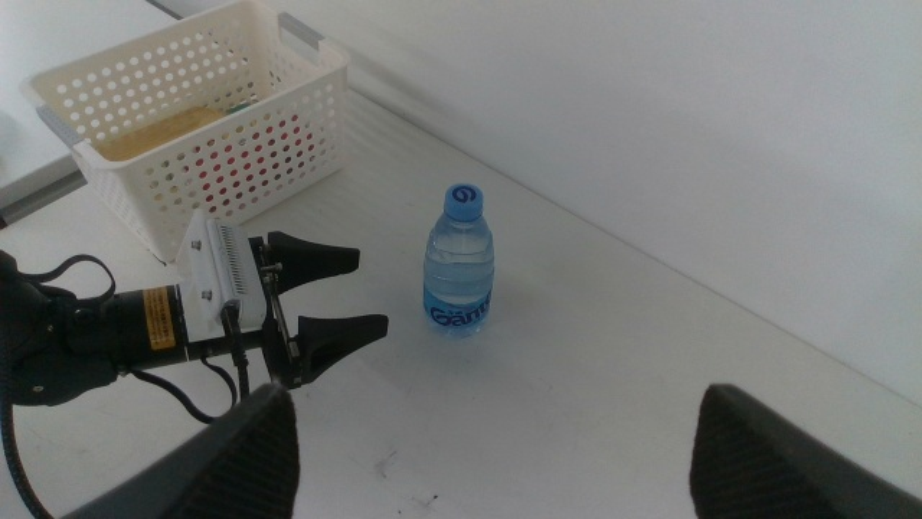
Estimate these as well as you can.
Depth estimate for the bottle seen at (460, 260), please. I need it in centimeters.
55.0cm
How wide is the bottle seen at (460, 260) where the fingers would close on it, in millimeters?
60mm
